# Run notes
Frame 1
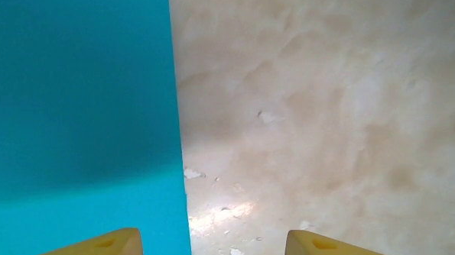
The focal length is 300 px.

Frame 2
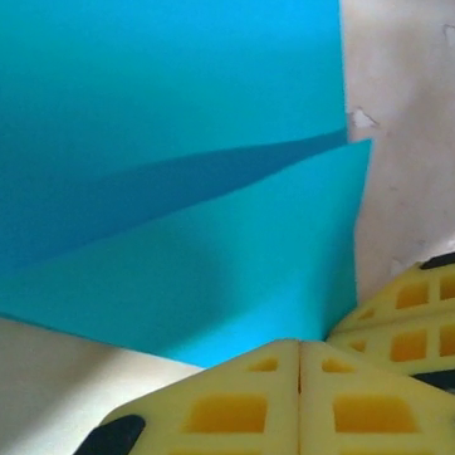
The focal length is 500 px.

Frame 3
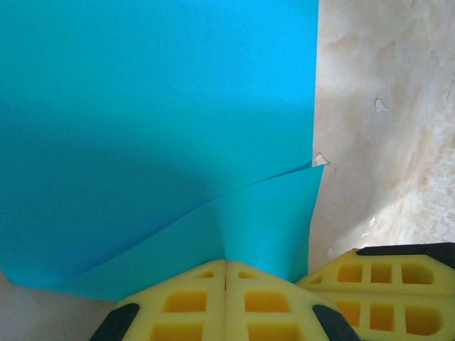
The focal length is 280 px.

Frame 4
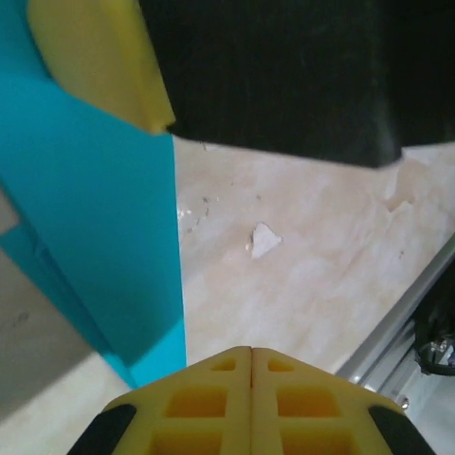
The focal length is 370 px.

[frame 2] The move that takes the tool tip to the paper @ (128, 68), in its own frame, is 3.1 cm to the left, 5.2 cm up and 1.8 cm forward.
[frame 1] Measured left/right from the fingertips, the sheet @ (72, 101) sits 6.2 cm to the left.
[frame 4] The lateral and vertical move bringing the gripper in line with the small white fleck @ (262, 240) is 0.4 cm to the right and 1.0 cm up.
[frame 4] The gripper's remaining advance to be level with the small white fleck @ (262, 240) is 5.0 cm.
